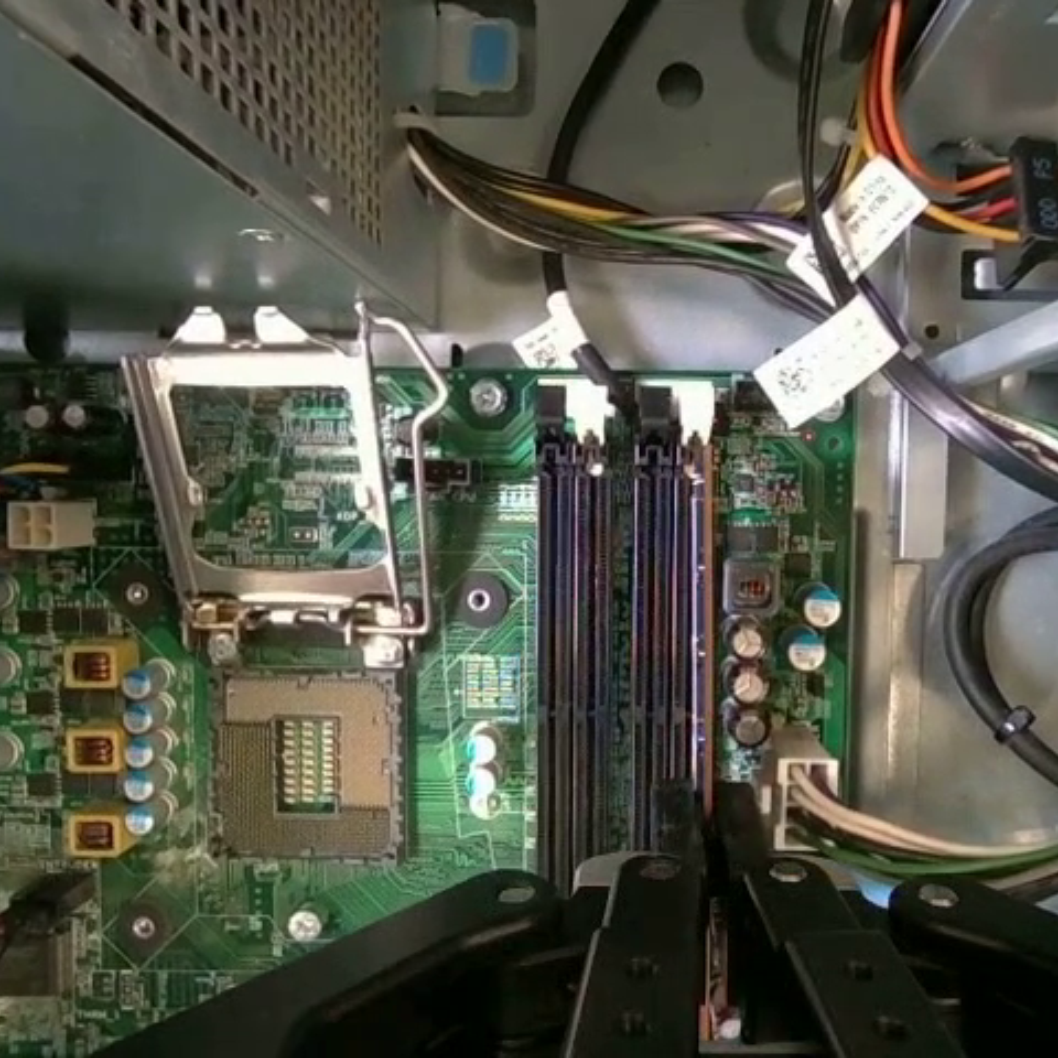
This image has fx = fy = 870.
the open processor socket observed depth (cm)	19.0
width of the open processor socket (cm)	4.1
